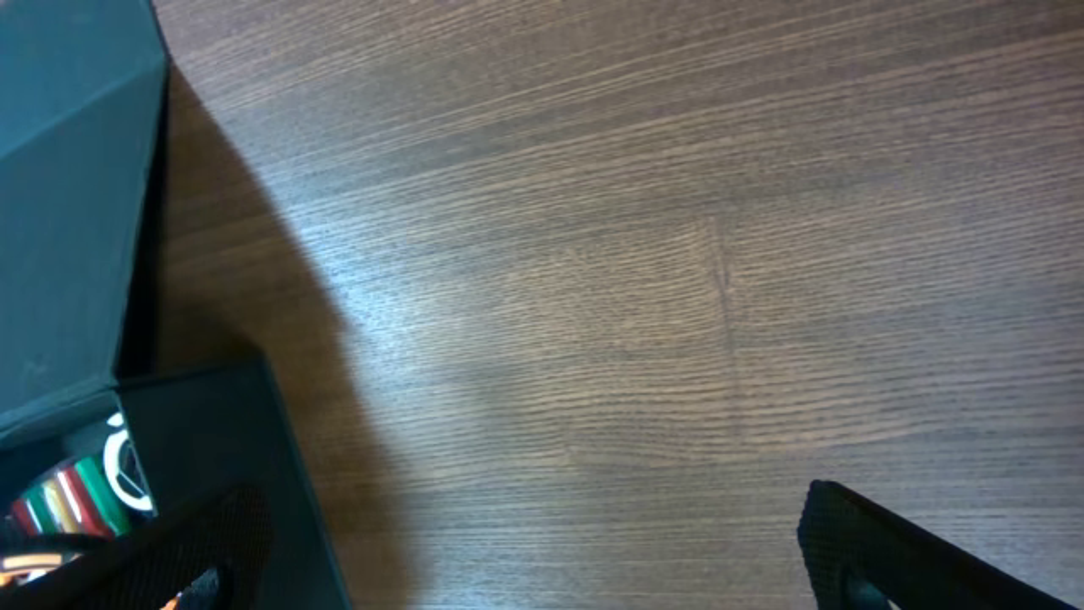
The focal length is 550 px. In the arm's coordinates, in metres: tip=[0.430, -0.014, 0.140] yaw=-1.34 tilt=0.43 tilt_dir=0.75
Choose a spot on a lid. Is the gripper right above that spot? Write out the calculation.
Lid: at (80, 48)
Going straight down, the gripper lands at: (614, 363)
Gap right in the image: about -0.295 m
Gap up in the image: about 0.161 m
Image right, in the arm's axes = (cos(yaw), sin(yaw)) = (cos(-1.34), sin(-1.34)) = (0.229, -0.973)
Image up, in the arm's axes = (-sin(yaw), cos(yaw)) = (0.973, 0.229)
Move = gap right * image right + gap up * image up = -0.295 * (0.229, -0.973) + 0.161 * (0.973, 0.229) = (0.089, 0.324) m
Target = tip + move = (0.430, -0.014) + (0.089, 0.324) = (0.519, 0.310) m
Distance to move = sqrt(0.089^2 + 0.324^2) = 0.336 m
Lined up (within 0.02 m)? 0.336 >= 0.02, so no
